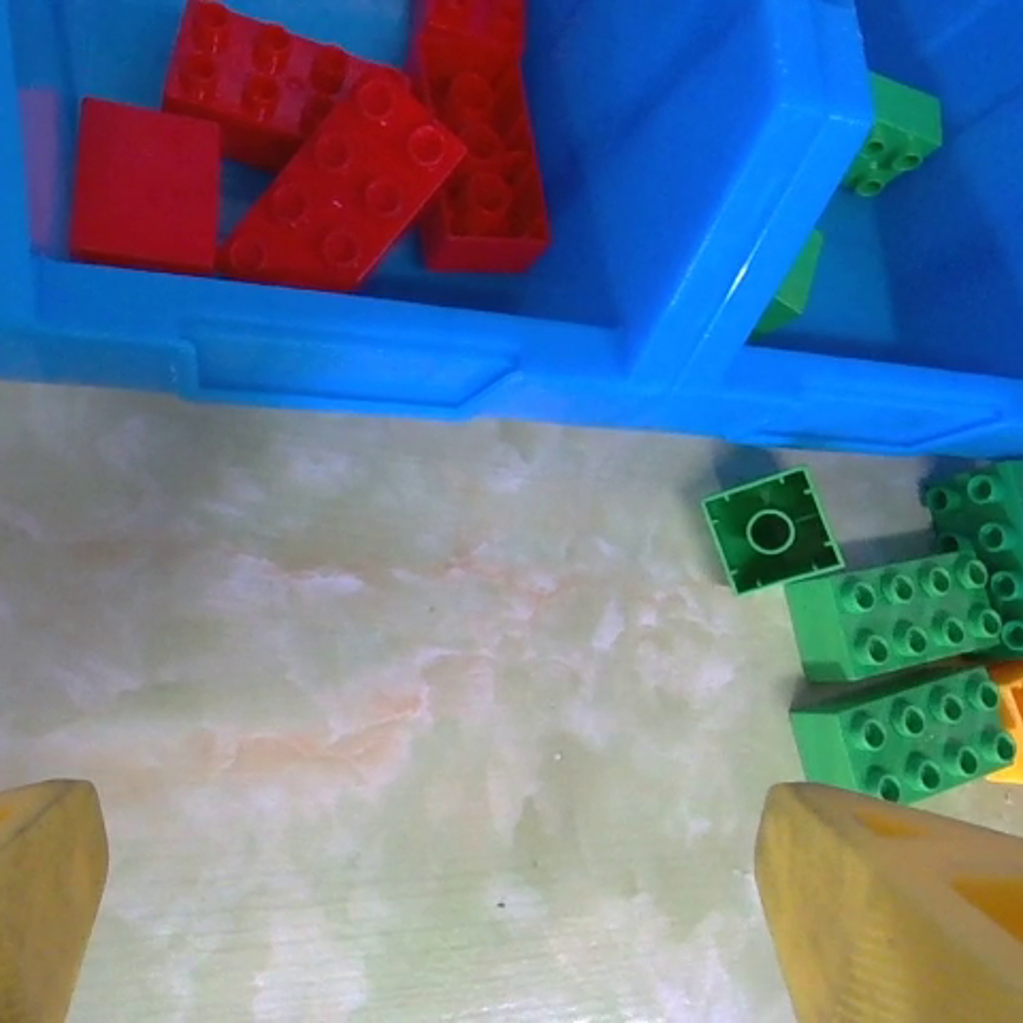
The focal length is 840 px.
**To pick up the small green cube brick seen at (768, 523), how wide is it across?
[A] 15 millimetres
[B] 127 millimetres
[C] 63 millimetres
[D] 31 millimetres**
D

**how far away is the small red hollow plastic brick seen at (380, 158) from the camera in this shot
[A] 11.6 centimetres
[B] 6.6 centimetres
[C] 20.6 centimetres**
C

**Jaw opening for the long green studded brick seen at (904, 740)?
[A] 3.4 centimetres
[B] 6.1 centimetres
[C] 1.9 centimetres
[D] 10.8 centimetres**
A

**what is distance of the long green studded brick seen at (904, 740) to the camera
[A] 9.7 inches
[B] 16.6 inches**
A

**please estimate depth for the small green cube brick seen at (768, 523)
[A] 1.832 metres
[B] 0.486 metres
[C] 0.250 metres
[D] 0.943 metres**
C

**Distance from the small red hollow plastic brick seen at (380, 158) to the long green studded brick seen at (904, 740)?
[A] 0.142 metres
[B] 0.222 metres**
B

